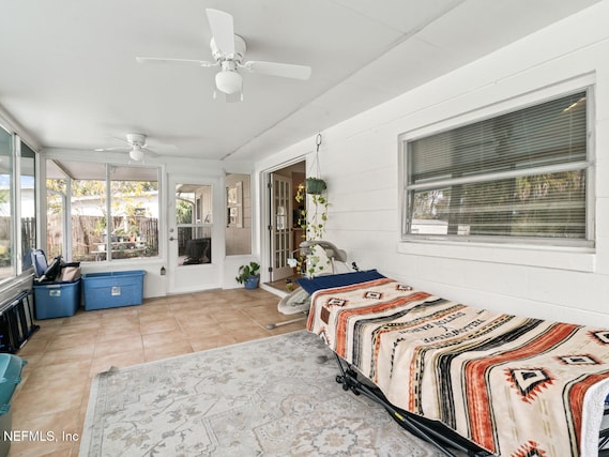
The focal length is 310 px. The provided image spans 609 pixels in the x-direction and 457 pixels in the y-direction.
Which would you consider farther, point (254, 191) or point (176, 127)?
point (254, 191)

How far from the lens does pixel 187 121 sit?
346 cm

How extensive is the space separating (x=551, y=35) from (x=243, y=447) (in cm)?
292

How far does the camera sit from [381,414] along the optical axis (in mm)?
1958

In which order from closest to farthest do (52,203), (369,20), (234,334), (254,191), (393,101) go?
(369,20) → (393,101) → (234,334) → (52,203) → (254,191)

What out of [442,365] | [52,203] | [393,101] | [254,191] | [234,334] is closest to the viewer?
[442,365]

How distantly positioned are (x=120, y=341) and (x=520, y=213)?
375 centimetres

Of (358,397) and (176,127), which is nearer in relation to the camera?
(358,397)

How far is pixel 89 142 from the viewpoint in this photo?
13.9 feet

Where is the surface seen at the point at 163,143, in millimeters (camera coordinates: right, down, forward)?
(-2015, -1203, 4352)

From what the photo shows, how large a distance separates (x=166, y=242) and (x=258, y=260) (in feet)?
5.34

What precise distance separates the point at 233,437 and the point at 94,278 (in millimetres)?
3701

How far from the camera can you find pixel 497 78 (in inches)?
80.9

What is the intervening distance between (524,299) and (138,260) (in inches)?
205

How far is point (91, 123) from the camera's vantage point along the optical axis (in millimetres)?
3439

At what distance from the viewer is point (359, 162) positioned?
323 centimetres

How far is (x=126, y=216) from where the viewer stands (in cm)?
504

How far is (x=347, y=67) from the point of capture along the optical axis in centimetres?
231

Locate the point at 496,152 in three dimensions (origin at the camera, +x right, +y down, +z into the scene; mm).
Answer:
(1343, -533, 2159)

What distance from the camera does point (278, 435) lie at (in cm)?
177

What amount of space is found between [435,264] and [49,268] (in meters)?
4.62

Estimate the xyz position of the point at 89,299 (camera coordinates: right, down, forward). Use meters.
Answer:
(-3.06, 1.00, 4.34)

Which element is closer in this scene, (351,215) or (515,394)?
(515,394)
